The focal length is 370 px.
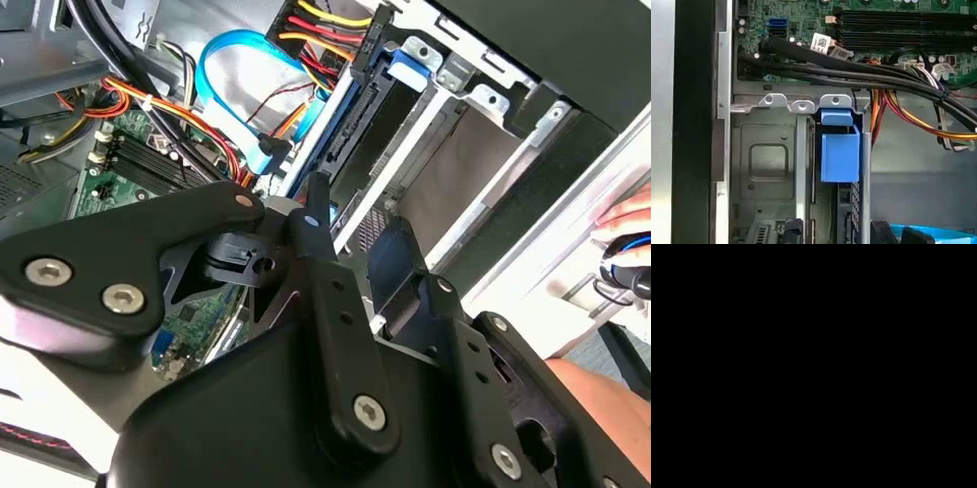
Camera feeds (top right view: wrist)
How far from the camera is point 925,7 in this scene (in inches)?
13.32

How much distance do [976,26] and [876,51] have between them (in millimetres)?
99

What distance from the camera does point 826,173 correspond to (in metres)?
0.201

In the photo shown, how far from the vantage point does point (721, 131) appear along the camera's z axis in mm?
187

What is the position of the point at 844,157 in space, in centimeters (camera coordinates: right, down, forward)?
(1.6, 1.9, 20.1)

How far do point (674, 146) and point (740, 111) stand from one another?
3.7 centimetres

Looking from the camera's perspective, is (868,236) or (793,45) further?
(793,45)

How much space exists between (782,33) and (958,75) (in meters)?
0.173

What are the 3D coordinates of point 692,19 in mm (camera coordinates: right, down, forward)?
(-59, -50, 175)

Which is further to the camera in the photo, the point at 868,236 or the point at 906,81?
the point at 906,81

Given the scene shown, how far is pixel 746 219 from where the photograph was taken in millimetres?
355

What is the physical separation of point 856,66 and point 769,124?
0.392 ft

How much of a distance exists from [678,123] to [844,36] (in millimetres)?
193

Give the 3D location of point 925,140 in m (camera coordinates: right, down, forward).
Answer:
(0.112, 0.018, 0.365)

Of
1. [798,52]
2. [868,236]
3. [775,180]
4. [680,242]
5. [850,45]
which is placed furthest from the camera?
[775,180]

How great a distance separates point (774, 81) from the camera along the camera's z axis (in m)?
0.339

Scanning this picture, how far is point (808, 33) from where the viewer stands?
0.334 meters

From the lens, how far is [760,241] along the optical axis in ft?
1.010

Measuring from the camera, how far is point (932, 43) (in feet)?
1.094

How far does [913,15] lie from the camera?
0.332 m

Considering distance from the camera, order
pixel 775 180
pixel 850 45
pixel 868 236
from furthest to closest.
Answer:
1. pixel 775 180
2. pixel 850 45
3. pixel 868 236

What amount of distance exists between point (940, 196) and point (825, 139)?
219mm

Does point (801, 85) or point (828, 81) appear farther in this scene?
point (801, 85)
